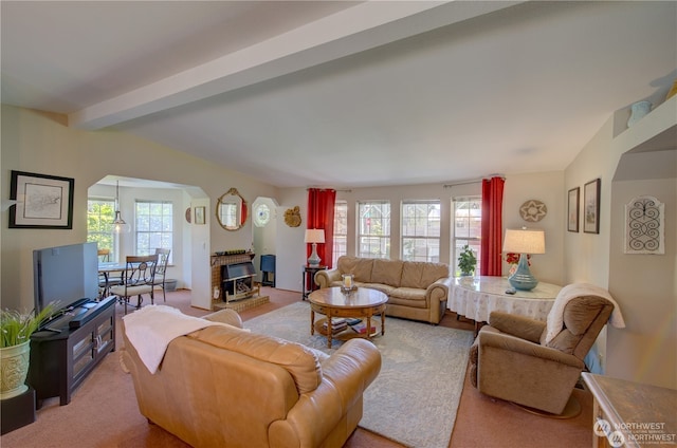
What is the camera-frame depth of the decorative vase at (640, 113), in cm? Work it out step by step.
Opposite edges: (627, 122), (651, 105)
Actual span across the view ≈ 21.7 cm
Span in pixels = √((651 − 627)² + (122 − 105)²) = 29 px
Focal length ≈ 290 px
Depth = focal length × actual span / span in pixels = 290 × 21.7 / 29 = 217.0 cm
